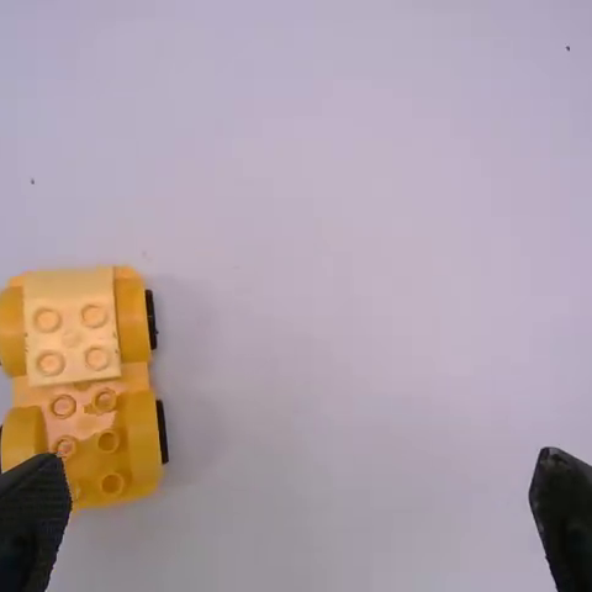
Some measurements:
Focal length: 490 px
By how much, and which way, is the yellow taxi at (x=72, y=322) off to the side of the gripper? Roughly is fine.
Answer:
left by 0.08 meters
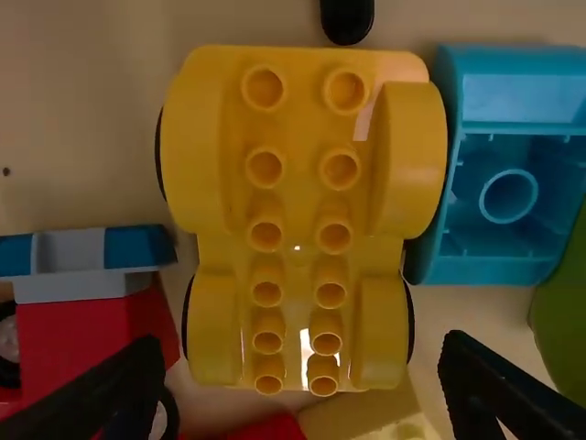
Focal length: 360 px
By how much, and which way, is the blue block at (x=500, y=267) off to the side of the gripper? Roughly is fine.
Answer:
right by 0.05 meters
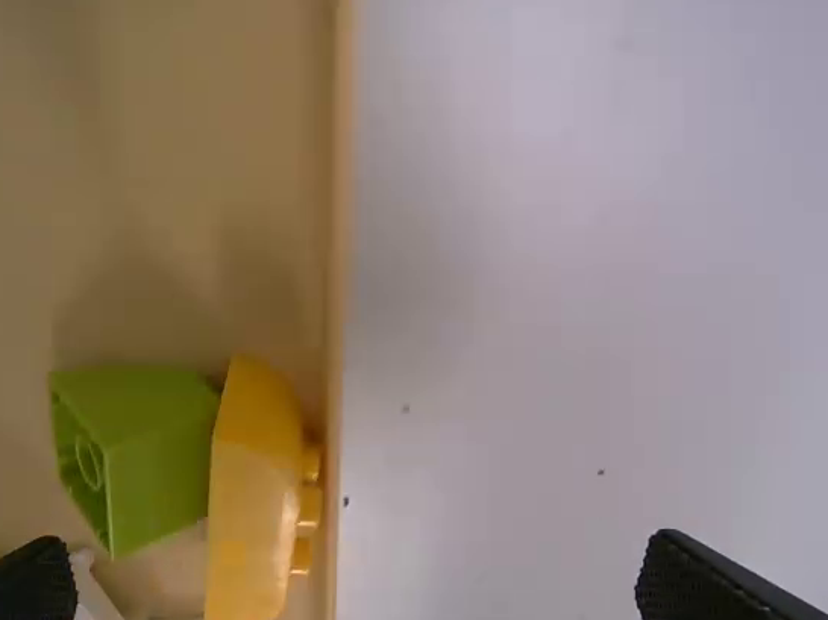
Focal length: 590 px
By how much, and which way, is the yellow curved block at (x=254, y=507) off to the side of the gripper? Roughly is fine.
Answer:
left by 0.02 meters
